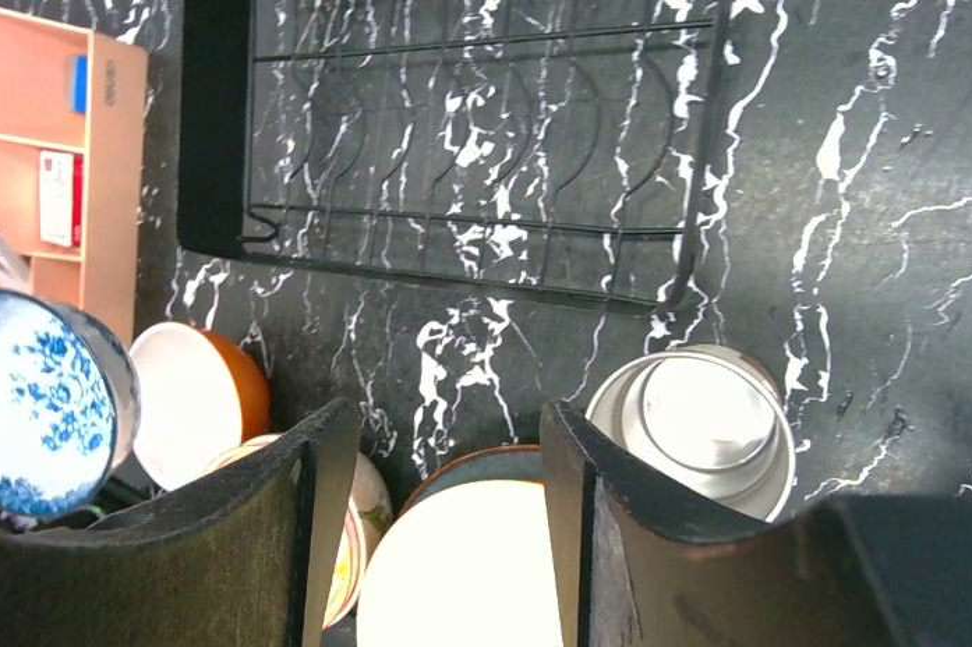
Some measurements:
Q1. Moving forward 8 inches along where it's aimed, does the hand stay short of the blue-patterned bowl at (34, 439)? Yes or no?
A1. no

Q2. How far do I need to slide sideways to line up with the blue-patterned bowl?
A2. 9.3 inches left

